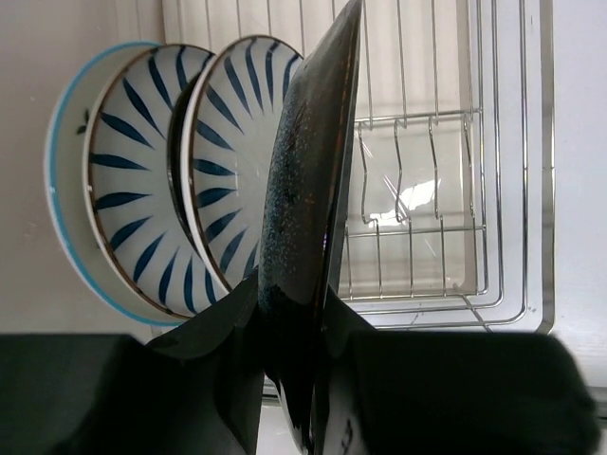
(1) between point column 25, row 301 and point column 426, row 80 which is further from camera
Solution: Point column 426, row 80
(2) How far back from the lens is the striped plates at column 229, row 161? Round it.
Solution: About 23cm
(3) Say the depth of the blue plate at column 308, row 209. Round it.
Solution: About 9cm
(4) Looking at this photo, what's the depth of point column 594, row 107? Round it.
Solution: About 37cm
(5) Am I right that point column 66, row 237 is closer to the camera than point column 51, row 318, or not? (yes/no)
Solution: Yes
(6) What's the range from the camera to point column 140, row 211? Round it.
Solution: About 24cm
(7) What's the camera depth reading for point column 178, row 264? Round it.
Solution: About 26cm
